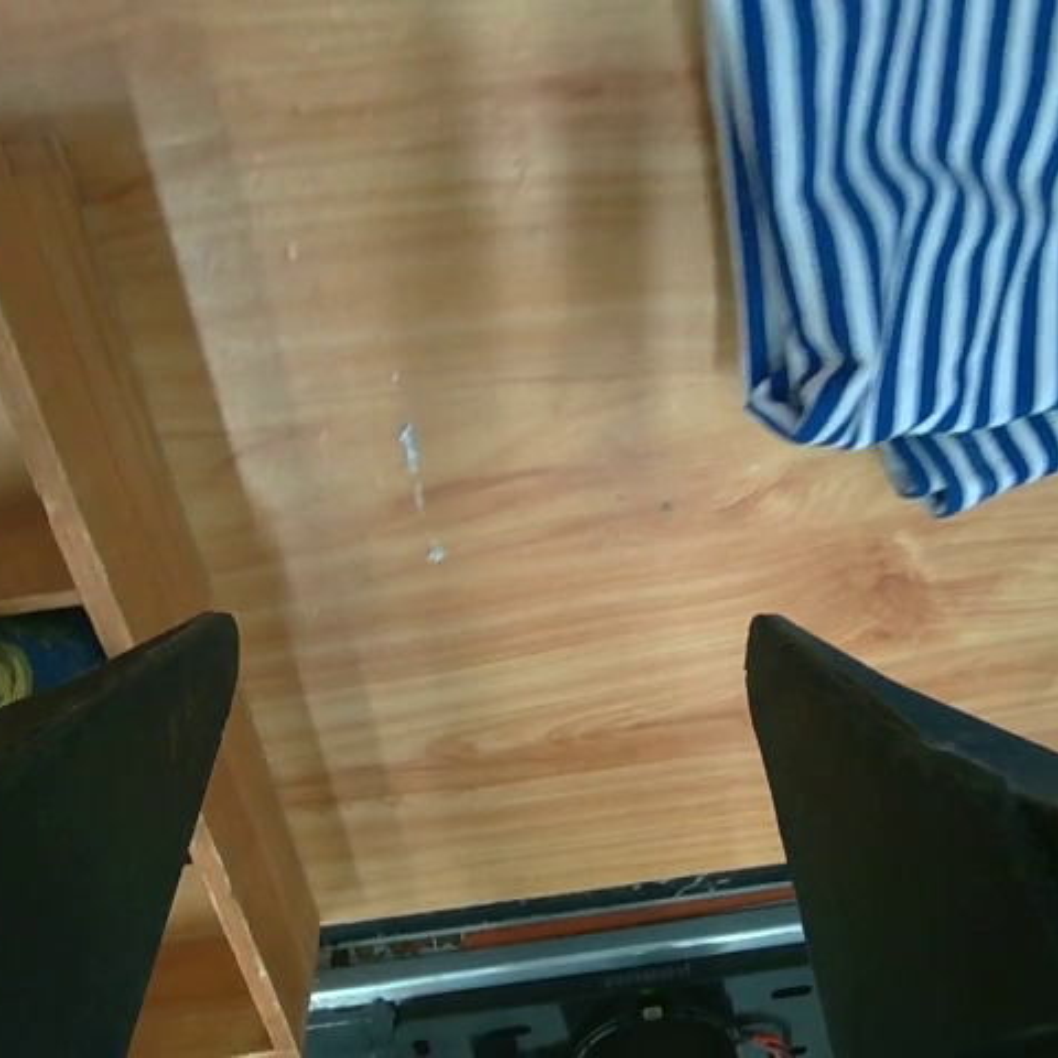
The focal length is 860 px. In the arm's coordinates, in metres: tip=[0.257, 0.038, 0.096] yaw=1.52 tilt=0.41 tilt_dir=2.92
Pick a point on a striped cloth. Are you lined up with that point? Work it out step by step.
Striped cloth: pixel (984, 219)
Spot straight below the gripper: (475, 452)
Gap right in the image ≈ 0.110 m
Gap up in the image ≈ 0.061 m
Image right, in the arm's axes = (cos(yaw), sin(yaw)) = (cos(1.52), sin(1.52)) = (0.051, 0.999)
Image up, in the arm's axes = (-sin(yaw), cos(yaw)) = (-0.999, 0.051)
Move = gap right × image right + gap up × image up = 0.110 × (0.051, 0.999) + 0.061 × (-0.999, 0.051) = (-0.055, 0.113) m
New position = tip + move = (0.257, 0.038) + (-0.055, 0.113) = (0.202, 0.151) m
Length of the move = √((-0.055)² + 0.113²) = 0.126 m
Lined up (within 0.02 m)? 0.126 ≥ 0.02, so no
